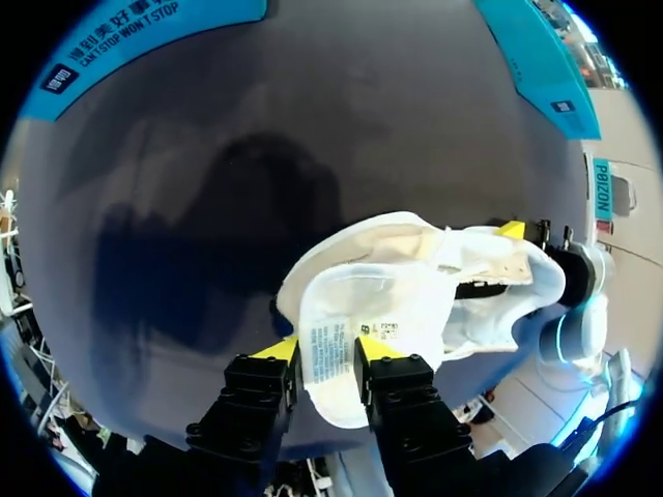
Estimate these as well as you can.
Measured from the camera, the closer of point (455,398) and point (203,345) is point (203,345).
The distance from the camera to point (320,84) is 15.1 centimeters.
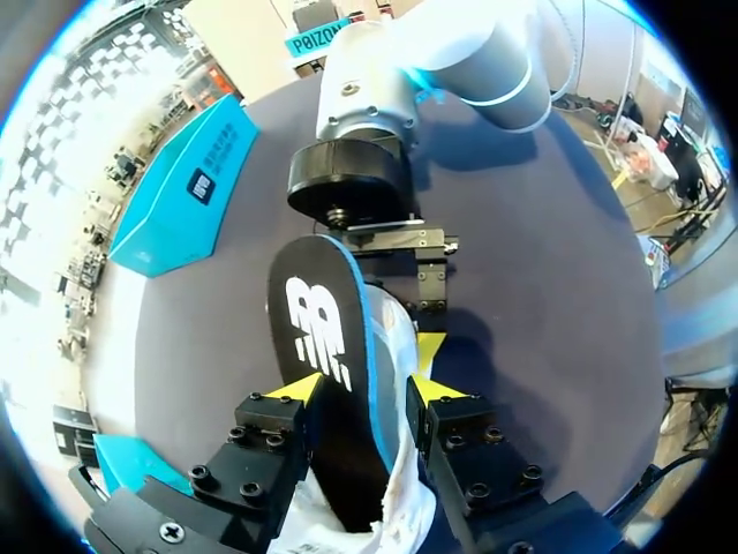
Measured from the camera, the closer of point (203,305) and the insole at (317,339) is the insole at (317,339).
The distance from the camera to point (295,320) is 12.5 centimeters.
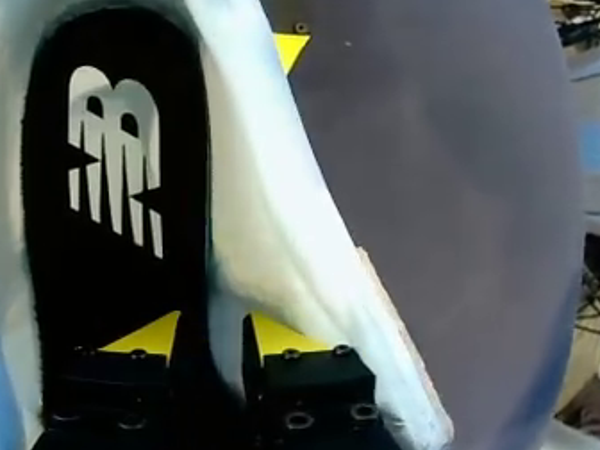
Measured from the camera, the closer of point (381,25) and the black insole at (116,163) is the black insole at (116,163).
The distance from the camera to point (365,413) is 7.7 centimeters.
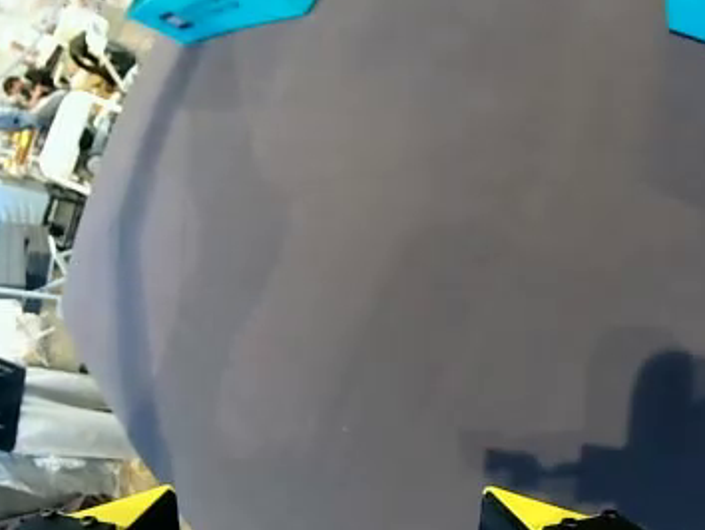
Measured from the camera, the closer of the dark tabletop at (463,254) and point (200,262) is the dark tabletop at (463,254).
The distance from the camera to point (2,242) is 210.4 centimeters.
